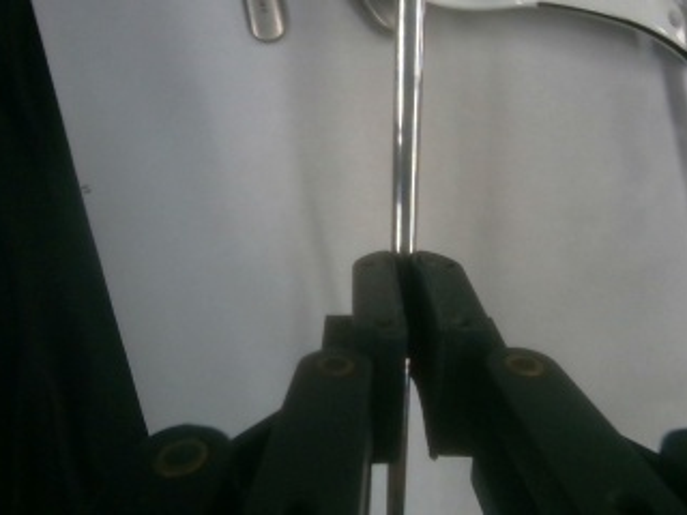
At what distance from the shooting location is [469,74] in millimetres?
166

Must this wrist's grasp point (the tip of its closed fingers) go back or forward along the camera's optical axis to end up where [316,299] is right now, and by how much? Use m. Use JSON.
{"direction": "forward", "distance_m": 0.057}

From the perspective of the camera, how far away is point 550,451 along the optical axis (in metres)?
0.052

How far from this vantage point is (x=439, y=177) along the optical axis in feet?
0.550

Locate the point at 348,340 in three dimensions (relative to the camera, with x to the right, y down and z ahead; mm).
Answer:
(1, 14, 79)

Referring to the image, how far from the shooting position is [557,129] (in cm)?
16.8

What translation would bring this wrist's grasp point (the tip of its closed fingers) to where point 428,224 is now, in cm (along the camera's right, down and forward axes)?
(1.7, -1.9, 5.7)

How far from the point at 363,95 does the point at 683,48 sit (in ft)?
0.375

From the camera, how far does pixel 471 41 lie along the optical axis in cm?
16.6

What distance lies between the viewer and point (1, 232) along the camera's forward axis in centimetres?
16.8

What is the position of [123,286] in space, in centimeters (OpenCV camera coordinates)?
(-7.7, 1.0, 16.6)

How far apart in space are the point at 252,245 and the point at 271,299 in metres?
0.020

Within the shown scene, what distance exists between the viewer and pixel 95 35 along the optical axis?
16.1 centimetres

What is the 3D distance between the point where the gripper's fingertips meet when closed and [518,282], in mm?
78

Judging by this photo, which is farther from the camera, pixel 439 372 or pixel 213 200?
pixel 213 200

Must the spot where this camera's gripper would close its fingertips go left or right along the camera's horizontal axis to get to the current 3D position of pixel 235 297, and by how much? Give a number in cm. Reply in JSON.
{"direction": "left", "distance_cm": 5.2}

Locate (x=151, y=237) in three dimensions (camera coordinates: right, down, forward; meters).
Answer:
(-0.067, -0.007, 0.165)

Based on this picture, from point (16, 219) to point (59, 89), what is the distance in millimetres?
48

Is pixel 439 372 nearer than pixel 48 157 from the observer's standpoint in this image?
Yes

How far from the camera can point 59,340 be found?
0.168 metres

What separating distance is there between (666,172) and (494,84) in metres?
0.074

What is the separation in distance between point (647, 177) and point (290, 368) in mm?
151

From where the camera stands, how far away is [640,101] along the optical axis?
16.9 centimetres

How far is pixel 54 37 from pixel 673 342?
25.0cm

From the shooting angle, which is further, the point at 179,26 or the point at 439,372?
the point at 179,26
